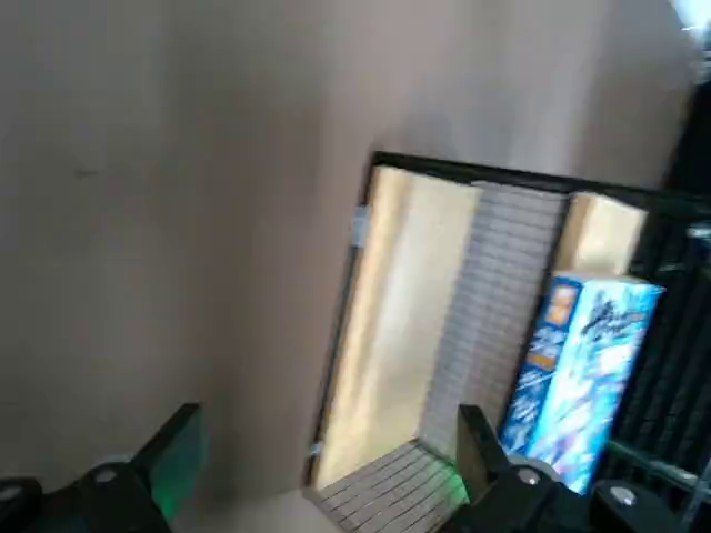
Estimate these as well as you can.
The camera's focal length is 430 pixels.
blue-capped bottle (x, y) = not found
